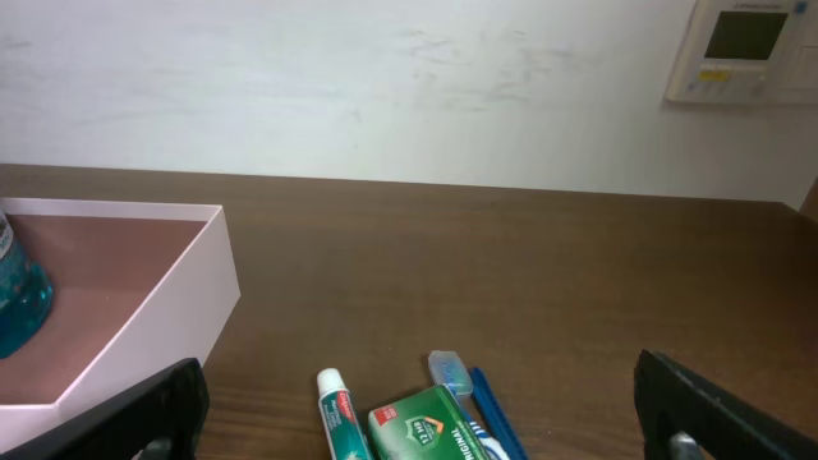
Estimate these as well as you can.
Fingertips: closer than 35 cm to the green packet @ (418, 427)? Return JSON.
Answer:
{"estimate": true}
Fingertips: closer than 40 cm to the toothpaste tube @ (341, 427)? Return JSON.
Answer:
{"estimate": true}
